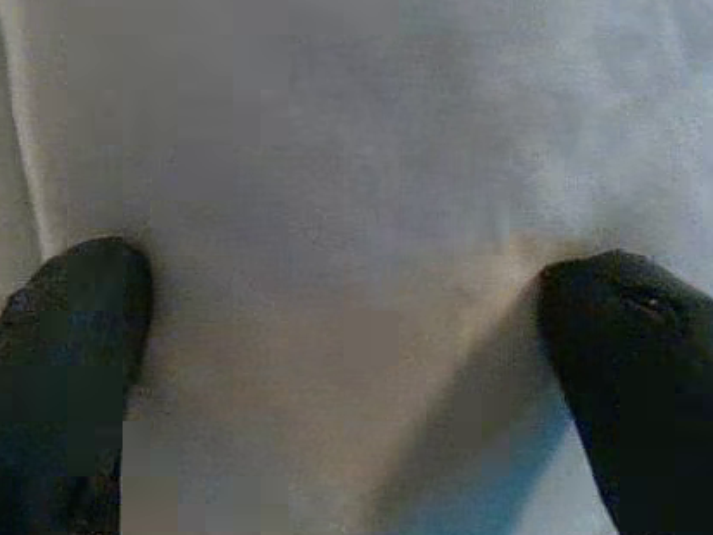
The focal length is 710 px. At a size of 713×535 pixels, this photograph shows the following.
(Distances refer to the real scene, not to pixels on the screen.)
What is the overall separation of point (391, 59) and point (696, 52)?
0.046m

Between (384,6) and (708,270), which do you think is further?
(708,270)

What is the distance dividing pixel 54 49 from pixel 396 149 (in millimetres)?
48

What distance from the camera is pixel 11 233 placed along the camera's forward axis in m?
0.113

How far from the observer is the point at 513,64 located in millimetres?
92

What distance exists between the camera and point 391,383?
0.096 metres

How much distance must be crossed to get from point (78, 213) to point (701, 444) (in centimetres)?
8.0

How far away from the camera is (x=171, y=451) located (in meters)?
0.098

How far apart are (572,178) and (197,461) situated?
0.210 feet

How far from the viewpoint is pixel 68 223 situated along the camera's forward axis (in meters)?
0.097

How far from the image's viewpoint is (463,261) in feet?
0.309

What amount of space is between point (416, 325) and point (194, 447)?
0.115ft

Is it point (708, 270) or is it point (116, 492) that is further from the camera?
point (708, 270)

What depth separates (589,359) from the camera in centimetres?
8.9

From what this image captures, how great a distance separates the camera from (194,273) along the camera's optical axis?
0.307 ft

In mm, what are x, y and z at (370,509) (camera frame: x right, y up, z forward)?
(2, -33, 99)

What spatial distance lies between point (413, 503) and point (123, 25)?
0.075 m

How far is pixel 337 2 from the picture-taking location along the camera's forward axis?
86 mm

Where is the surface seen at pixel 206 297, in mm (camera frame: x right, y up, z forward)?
(-20, -4, 94)

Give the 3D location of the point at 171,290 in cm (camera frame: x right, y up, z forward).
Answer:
(-2.5, -0.3, 9.4)
